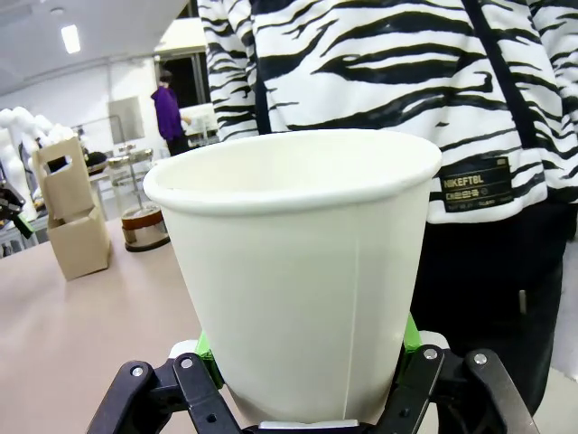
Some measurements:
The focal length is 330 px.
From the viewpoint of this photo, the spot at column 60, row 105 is 475.6 cm away.
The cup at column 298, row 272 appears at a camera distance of 6.8 cm.
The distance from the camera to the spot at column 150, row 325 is 33.0 cm.
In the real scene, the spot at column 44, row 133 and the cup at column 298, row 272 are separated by 250.3 cm, point to point.
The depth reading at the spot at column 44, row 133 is 177.8 cm.
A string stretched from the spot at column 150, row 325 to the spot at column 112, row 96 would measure 635.4 cm.
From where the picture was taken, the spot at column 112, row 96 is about 522.9 cm away.
